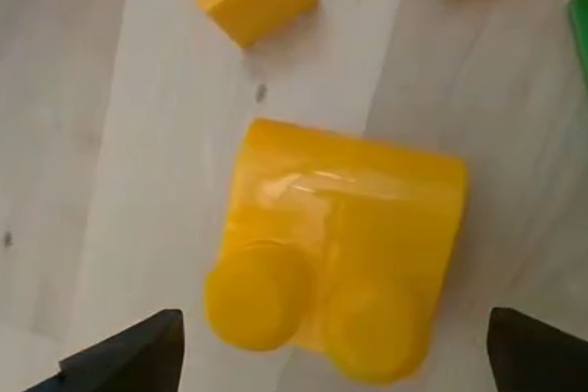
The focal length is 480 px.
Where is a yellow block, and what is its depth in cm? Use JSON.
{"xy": [324, 283], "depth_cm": 13.1}
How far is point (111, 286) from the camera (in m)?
0.190
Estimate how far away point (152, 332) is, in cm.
8.8
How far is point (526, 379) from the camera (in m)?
0.089
